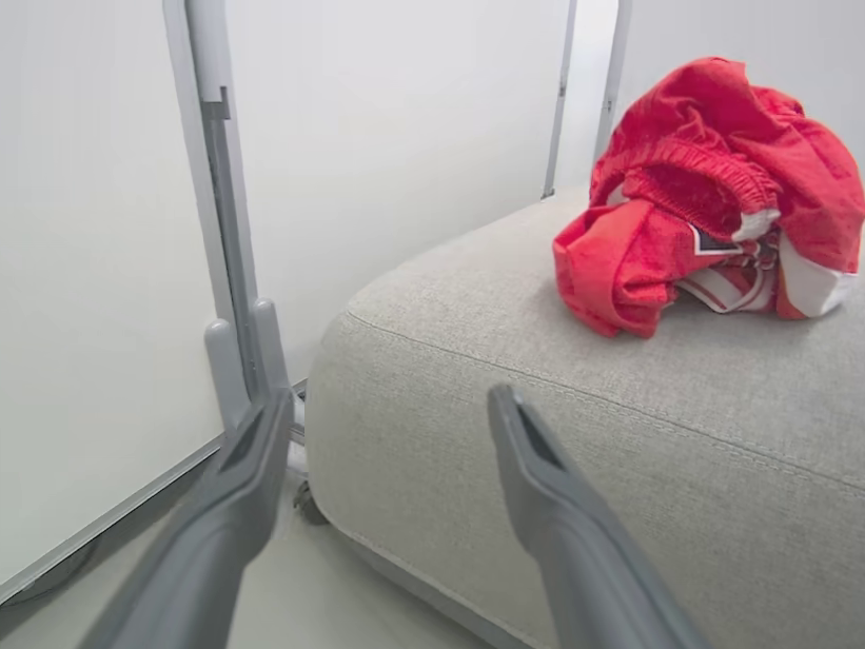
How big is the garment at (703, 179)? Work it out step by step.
Physical size ≈ 16.7 cm
Edge pixels: (690, 63), (719, 311)
Size in pixels = √((719 − 690)² + (311 − 63)²) = 250 px
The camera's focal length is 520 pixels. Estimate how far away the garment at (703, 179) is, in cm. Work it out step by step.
Distance = focal length × physical size / size in pixels = 520 × 16.7 / 250 = 34.7 cm
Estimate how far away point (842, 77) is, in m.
0.984
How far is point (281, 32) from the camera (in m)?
0.614
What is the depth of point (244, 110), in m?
0.606
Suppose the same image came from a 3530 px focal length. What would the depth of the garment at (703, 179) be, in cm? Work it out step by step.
Distance = focal length × physical size / size in pixels = 3530 × 16.7 / 250 = 235.8 cm
